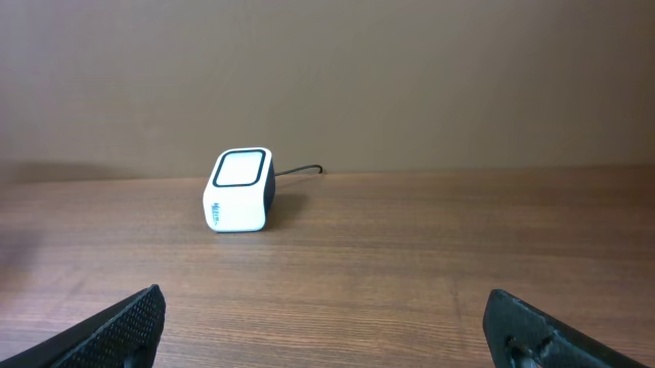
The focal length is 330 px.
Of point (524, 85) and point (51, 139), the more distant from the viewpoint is point (51, 139).
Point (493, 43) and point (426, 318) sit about 43 cm from each other.
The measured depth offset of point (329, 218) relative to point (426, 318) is 18 cm.
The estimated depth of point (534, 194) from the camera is 50 cm.
